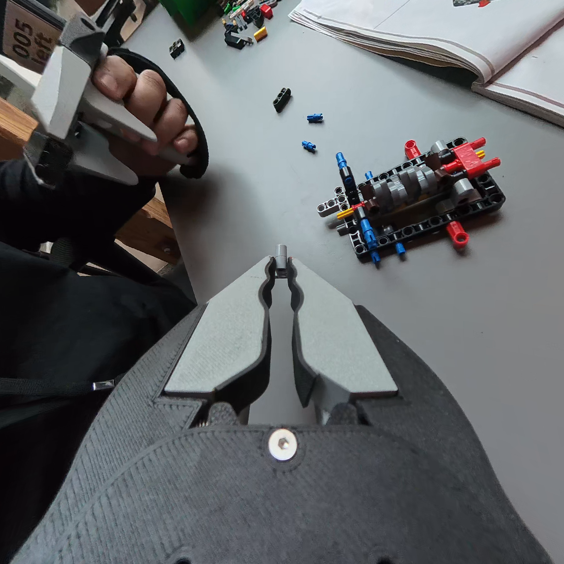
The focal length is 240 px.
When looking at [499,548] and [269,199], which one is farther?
[269,199]

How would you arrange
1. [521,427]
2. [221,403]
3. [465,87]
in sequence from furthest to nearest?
[465,87] → [521,427] → [221,403]

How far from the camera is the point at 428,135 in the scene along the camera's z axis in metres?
0.177

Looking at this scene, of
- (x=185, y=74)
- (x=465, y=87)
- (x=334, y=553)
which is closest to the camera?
(x=334, y=553)

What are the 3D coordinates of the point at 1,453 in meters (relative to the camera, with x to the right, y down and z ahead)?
(-0.182, 0.111, 0.153)

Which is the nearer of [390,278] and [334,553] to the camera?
[334,553]

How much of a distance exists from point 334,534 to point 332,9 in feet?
1.332

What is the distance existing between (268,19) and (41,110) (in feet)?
1.116

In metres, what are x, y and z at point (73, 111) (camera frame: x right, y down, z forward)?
(-0.108, -0.088, 0.123)

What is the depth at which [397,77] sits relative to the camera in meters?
0.203

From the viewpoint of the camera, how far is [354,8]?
24.2cm

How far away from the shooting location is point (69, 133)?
0.547 feet

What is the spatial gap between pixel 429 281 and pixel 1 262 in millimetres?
351

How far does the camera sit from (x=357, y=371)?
0.228 ft

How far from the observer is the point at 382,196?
0.149 metres

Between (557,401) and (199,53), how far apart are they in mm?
544

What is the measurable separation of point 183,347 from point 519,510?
168 millimetres

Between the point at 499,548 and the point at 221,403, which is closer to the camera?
the point at 499,548

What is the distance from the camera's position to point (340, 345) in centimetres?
7.8

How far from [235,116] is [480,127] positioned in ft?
0.800

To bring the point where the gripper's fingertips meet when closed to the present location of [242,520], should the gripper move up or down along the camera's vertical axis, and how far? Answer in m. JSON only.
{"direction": "down", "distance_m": 0.054}

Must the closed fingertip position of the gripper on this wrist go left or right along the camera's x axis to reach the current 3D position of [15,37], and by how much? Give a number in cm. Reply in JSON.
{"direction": "left", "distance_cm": 20.0}

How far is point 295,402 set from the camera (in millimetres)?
163

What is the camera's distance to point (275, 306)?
190 mm

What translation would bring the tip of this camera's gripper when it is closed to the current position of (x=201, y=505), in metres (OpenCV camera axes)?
(-0.014, 0.053, -0.111)

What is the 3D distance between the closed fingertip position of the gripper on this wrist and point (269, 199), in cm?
9.8

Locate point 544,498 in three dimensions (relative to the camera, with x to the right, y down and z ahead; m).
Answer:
(0.118, 0.098, 0.107)
